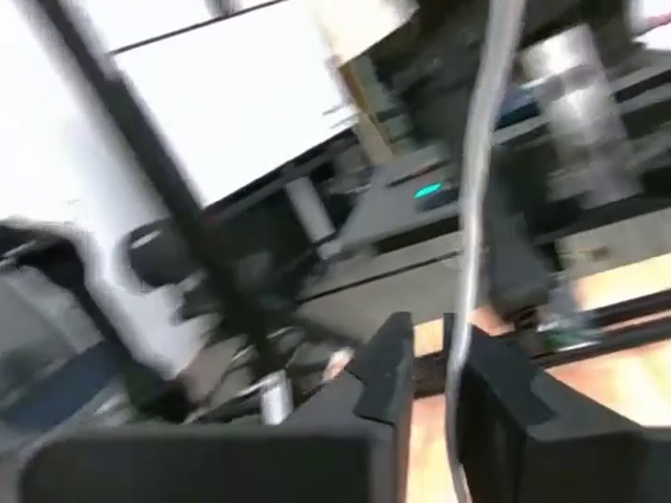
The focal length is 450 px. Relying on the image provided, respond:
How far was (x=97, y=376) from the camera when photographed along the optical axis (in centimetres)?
232.4

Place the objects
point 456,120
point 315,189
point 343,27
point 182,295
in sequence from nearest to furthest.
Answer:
point 456,120 → point 182,295 → point 343,27 → point 315,189

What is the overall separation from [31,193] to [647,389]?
9.530ft

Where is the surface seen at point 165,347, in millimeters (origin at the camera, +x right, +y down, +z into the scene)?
(-1070, 611, 3004)

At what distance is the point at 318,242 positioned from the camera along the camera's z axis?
10.901 ft

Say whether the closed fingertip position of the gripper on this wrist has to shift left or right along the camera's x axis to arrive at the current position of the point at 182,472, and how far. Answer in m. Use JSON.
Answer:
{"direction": "left", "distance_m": 0.035}

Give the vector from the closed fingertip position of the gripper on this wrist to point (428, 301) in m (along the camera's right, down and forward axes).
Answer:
(0.489, 0.251, 2.318)

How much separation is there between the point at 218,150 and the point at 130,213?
740 millimetres

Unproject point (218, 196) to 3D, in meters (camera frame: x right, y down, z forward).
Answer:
(-0.668, -0.322, 2.719)

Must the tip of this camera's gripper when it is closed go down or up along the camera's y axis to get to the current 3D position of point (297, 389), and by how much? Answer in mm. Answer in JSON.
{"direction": "down", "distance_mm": 191}

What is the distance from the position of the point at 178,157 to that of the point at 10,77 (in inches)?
37.44

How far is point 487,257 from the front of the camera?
554mm

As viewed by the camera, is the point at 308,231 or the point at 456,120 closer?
the point at 456,120

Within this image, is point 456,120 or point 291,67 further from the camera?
point 291,67

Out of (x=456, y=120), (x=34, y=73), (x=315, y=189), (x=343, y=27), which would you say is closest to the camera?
(x=456, y=120)

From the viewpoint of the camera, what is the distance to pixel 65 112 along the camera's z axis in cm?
276.7

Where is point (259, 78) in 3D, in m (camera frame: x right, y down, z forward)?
(-0.454, -1.051, 2.812)

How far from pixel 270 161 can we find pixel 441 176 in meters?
1.996

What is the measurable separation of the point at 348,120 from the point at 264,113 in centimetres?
62.9

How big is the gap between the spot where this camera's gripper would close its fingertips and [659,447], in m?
0.076

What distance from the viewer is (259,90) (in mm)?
2817

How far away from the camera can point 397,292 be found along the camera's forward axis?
267.8 centimetres

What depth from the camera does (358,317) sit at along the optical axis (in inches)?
103.03

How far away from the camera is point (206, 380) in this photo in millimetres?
2795

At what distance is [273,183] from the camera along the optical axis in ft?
9.671

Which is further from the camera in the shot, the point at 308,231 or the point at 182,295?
the point at 308,231

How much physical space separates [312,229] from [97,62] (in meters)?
2.808
